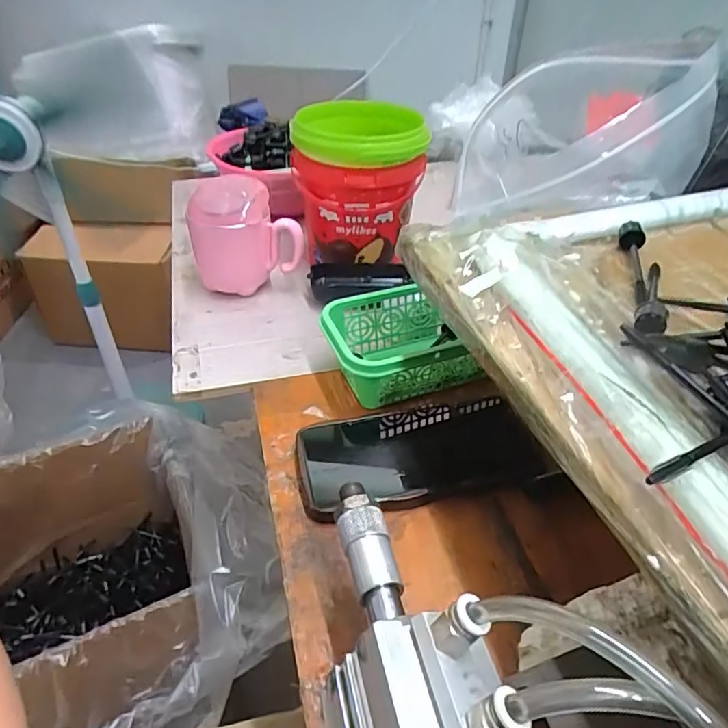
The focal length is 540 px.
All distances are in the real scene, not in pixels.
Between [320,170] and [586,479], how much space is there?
389 mm

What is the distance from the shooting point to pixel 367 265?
557 millimetres

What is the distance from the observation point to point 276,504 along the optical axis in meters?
0.353

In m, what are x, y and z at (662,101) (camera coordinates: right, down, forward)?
(0.222, -0.195, 0.399)

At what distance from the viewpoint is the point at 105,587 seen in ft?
2.588

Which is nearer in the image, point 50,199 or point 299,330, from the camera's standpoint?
point 299,330

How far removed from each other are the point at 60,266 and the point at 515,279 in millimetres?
1541

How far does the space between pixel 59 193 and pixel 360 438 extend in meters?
0.818

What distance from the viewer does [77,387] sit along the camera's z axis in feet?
5.142

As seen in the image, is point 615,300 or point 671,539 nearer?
point 671,539

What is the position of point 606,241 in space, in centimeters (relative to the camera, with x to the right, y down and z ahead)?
(16.0, -8.1, 35.2)

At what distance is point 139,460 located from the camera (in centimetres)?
78.1

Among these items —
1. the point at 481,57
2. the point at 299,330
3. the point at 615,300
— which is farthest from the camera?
the point at 481,57

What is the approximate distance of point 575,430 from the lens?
8.69 inches

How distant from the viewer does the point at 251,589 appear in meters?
0.581

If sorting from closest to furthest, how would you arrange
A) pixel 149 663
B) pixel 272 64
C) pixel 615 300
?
pixel 615 300 < pixel 149 663 < pixel 272 64

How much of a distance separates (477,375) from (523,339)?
17.5 cm

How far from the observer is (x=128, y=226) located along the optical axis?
1.546 meters

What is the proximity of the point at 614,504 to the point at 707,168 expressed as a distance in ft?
1.392

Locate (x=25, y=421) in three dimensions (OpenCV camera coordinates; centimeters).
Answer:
(-104.4, 17.8, 165.3)

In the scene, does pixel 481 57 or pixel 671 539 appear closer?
pixel 671 539

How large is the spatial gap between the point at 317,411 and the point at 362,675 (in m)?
0.238

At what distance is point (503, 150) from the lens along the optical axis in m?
0.559
